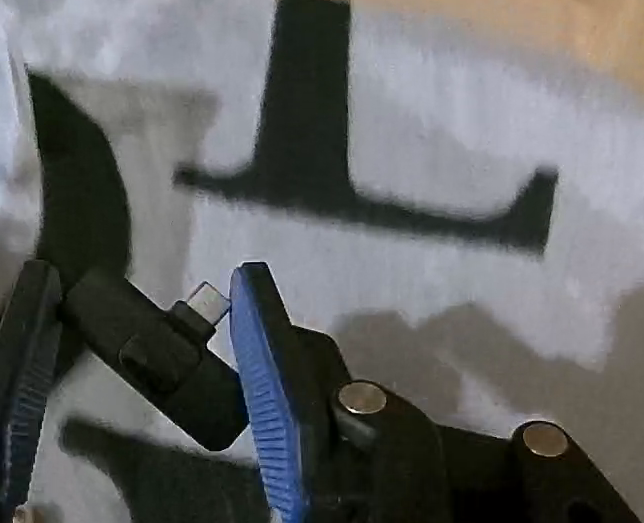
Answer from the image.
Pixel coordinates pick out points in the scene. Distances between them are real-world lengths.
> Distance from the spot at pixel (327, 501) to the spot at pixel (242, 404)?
2.1 inches
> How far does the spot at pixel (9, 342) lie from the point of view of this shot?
3.4 inches
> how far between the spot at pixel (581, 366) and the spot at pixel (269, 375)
7.2 inches
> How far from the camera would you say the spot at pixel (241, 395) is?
5.0 inches
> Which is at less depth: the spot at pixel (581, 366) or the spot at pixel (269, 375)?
the spot at pixel (269, 375)
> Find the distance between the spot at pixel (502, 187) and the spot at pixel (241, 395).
7.5 inches
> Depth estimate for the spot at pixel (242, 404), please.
5.0 inches
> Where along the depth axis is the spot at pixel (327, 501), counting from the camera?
3.0 inches
